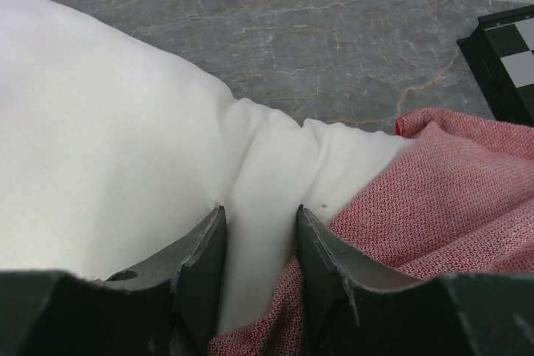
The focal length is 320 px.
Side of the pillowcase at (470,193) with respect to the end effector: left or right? right
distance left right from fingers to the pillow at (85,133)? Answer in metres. 0.089 left
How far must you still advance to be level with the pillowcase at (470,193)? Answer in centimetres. 1.1
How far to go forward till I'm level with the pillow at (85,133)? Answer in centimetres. 3.9
